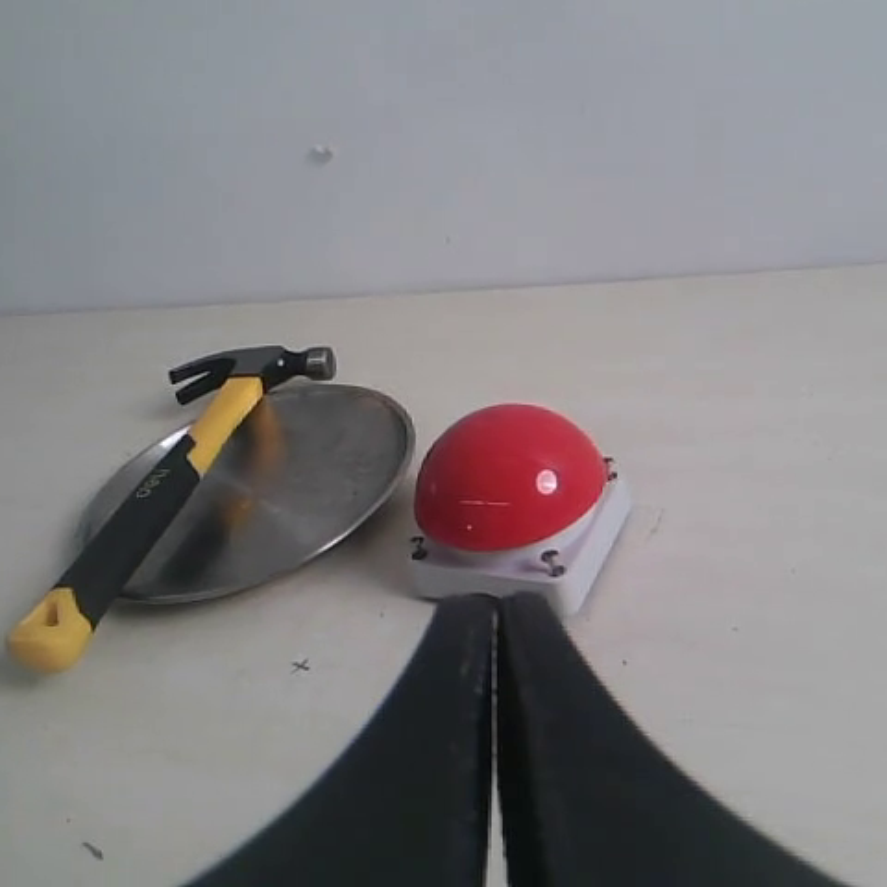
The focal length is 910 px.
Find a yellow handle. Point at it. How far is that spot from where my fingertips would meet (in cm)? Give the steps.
Where the fingertips would meet: pixel (496, 664), depth ≈ 12.0 cm
Yellow handle: pixel (50, 638), depth ≈ 42.9 cm
Ahead = object depth − fingertip depth = 42.9 − 12.0 = 30.9 cm
Right of the fingertips ≈ -20.4 cm
Down from the fingertips ≈ 7.4 cm
Total distance = √(ahead² + right² + down²) = √(30.9² + (-20.4)² + 7.4²) = 37.8 cm
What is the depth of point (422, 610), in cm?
43.3
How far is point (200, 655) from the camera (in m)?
0.444
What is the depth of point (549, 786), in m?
0.074
